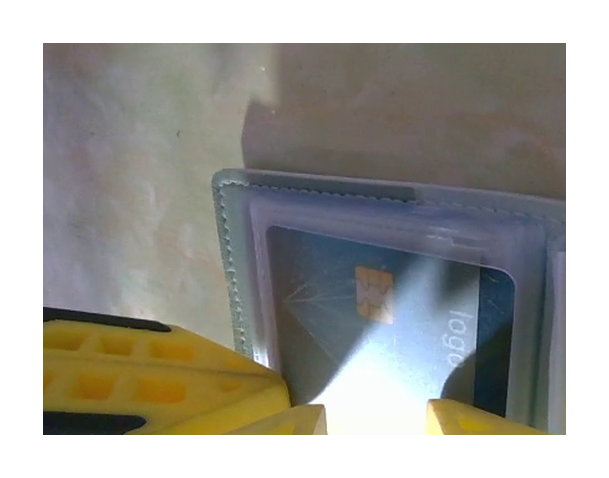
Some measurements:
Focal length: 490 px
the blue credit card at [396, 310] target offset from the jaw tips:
Right by 0.4 centimetres; up by 2.1 centimetres; forward by 0.8 centimetres.
